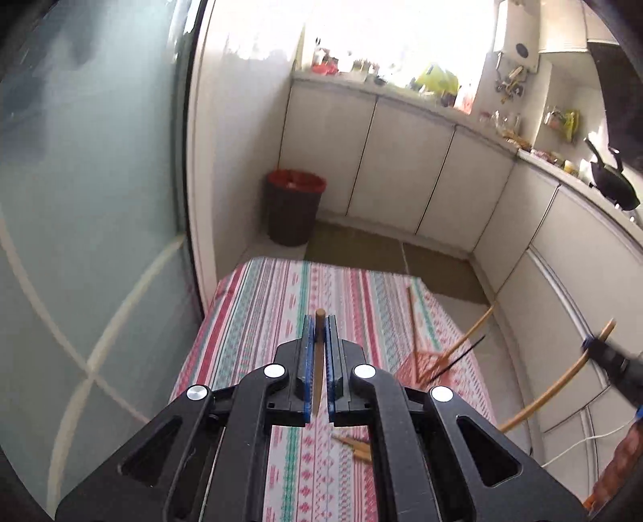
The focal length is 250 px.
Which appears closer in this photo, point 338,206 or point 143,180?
point 143,180

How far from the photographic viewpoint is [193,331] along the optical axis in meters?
0.457

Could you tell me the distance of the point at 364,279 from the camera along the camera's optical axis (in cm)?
64.2

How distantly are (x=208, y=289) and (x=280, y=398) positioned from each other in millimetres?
471

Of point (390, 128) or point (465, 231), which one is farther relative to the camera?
point (465, 231)

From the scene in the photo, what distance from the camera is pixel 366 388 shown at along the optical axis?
0.073 m

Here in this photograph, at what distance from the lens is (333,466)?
28.5cm

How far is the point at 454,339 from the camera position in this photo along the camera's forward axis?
1.778ft

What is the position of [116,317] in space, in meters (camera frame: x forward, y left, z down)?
(0.217, 0.247, 0.067)

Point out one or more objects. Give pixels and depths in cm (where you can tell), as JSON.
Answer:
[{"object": "cabinets", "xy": [402, 161], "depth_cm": 109.0}, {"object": "bench", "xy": [257, 313], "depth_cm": 49.9}, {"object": "bin", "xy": [293, 213], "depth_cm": 105.6}, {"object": "holder", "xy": [418, 368], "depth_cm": 35.7}, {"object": "wooden chopstick", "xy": [318, 353]}, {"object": "tabletop", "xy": [281, 305], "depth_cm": 52.8}]

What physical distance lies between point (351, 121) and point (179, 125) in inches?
37.59

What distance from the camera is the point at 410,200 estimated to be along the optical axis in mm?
1206

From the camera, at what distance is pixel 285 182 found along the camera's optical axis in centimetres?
116.1

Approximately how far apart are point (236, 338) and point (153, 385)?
0.190m

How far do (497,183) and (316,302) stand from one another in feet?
3.896

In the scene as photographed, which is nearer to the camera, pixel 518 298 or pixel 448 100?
pixel 518 298

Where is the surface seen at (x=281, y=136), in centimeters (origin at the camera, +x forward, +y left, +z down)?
(108.9, 19.6, -61.1)

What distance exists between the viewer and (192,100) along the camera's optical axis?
9.58 inches
